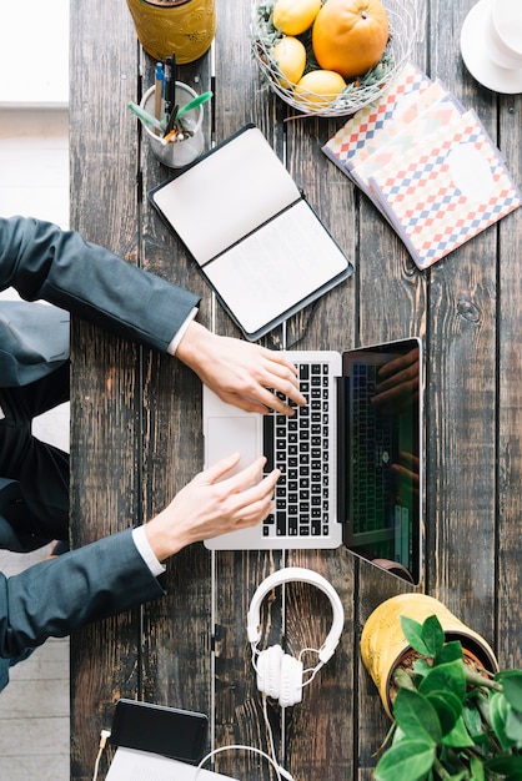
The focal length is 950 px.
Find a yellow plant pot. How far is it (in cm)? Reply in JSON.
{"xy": [396, 644], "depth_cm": 136.1}
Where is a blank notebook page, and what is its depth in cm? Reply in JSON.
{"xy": [226, 195], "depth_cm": 148.2}
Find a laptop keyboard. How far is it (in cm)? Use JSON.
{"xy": [301, 458], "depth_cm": 148.7}
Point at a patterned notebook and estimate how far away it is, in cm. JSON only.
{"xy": [374, 117], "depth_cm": 149.4}
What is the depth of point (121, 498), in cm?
149.6
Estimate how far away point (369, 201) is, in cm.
151.6
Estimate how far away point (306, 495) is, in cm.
148.7
